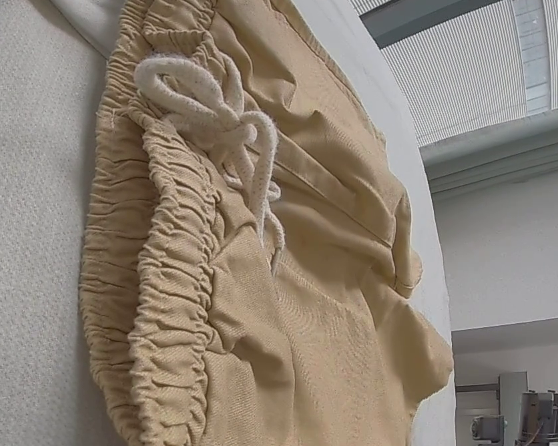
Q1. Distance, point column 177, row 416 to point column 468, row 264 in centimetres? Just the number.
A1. 217.1

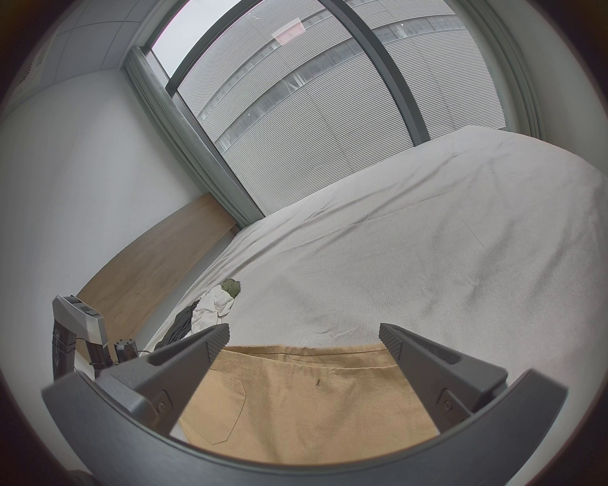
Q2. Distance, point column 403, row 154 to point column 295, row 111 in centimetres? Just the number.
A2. 75.1

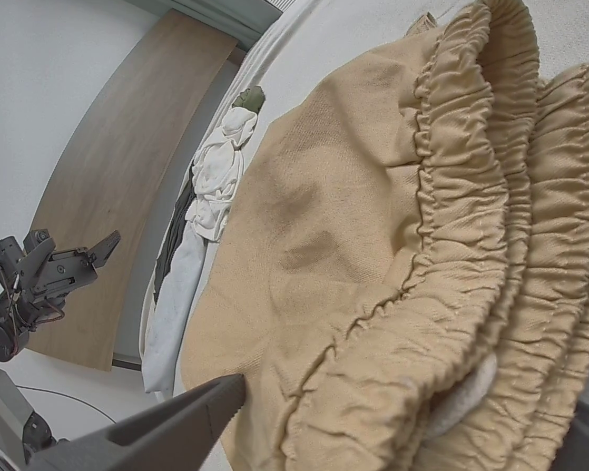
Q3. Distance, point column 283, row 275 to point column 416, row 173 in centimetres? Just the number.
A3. 8.6

